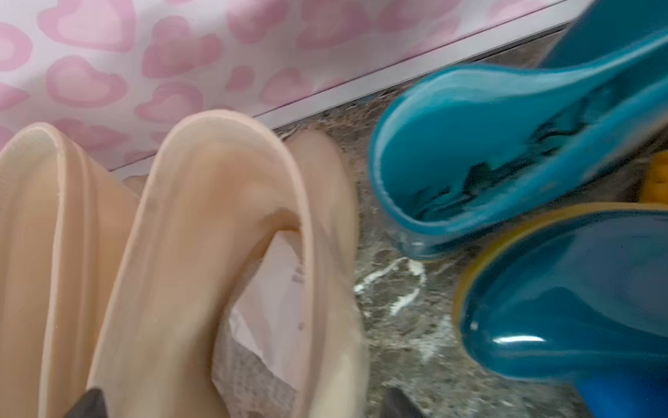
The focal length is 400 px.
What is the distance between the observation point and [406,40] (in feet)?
1.352

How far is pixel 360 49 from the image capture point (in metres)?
0.399

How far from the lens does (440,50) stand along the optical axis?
434 millimetres

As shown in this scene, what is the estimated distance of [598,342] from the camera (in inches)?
9.48

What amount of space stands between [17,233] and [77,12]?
0.647ft

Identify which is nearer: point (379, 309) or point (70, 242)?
point (70, 242)

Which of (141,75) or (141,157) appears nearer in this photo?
(141,75)

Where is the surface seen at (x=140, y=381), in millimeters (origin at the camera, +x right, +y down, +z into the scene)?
(-72, 61, 138)

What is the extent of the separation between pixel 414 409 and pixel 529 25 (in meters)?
0.427

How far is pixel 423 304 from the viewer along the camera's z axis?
37.0 centimetres

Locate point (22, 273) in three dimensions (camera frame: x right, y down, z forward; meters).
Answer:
(-0.124, 0.025, 0.135)

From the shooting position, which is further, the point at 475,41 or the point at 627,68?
the point at 475,41

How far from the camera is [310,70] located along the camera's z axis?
0.404m

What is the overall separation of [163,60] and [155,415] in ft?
0.914

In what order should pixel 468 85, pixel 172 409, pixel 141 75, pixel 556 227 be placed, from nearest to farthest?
1. pixel 468 85
2. pixel 172 409
3. pixel 556 227
4. pixel 141 75

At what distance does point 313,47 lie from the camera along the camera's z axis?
37.6 centimetres

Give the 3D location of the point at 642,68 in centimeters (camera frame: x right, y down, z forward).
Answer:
(7.7, -3.5, 12.3)

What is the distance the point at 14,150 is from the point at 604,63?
198mm

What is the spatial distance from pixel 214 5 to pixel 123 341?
0.257m

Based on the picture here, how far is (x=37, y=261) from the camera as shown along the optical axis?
13.9cm

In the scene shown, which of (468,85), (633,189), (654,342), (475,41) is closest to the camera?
(468,85)

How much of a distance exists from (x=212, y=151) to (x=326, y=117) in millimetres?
291

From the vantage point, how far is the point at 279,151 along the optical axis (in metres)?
0.122
